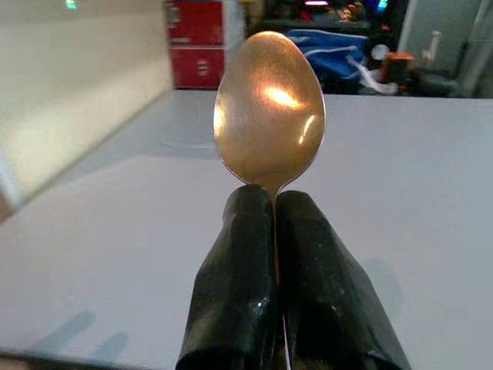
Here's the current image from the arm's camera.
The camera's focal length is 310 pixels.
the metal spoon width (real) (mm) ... 44
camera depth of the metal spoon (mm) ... 115
